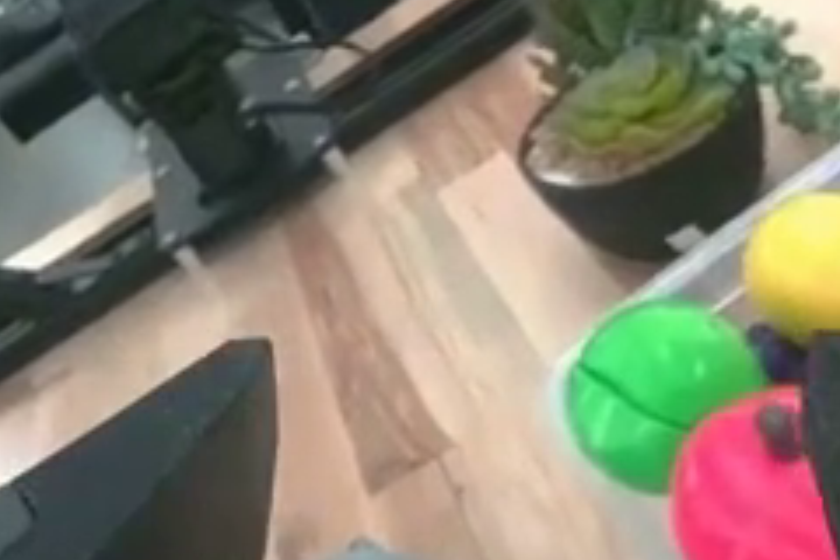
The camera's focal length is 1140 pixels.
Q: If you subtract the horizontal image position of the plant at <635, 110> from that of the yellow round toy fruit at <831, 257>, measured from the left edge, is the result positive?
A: yes
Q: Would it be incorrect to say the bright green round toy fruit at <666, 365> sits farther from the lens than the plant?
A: yes
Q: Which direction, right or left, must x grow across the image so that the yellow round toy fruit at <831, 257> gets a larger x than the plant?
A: right
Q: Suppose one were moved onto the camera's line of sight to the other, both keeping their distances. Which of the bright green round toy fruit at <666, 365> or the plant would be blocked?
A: the plant
